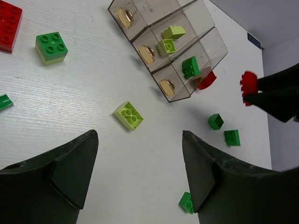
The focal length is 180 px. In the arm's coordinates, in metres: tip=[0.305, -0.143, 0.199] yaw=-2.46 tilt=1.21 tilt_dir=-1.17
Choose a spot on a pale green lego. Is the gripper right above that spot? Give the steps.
Pale green lego: pixel (128, 115)
Where the gripper would land: (75, 145)
Error right in the image ≈ 0.083 m
Error up in the image ≈ 0.056 m
Image right, in the arm's axes = (cos(yaw), sin(yaw)) = (cos(-2.46), sin(-2.46)) = (-0.777, -0.630)
Image up, in the arm's axes = (-sin(yaw), cos(yaw)) = (0.630, -0.777)
Move = error right * image right + error up * image up = 0.083 * (-0.777, -0.630) + 0.056 * (0.630, -0.777) = (-0.029, -0.096) m
Goal = tip + move = (0.305, -0.143) + (-0.029, -0.096) = (0.276, -0.239) m
Distance to move = sqrt((-0.029)^2 + (-0.096)^2) = 0.100 m
Lined up (within 0.02 m)? 0.100 >= 0.02, so no
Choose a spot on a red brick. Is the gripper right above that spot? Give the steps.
Red brick: pixel (9, 25)
Where the gripper would land: (75, 145)
Error right in the image ≈ -0.110 m
Error up in the image ≈ 0.156 m
Image right, in the arm's axes = (cos(yaw), sin(yaw)) = (cos(-2.46), sin(-2.46)) = (-0.777, -0.630)
Image up, in the arm's axes = (-sin(yaw), cos(yaw)) = (0.630, -0.777)
Move = error right * image right + error up * image up = -0.110 * (-0.777, -0.630) + 0.156 * (0.630, -0.777) = (0.184, -0.052) m
Goal = tip + move = (0.305, -0.143) + (0.184, -0.052) = (0.489, -0.195) m
Distance to move = sqrt(0.184^2 + (-0.052)^2) = 0.191 m
Lined up (within 0.02 m)? 0.191 >= 0.02, so no
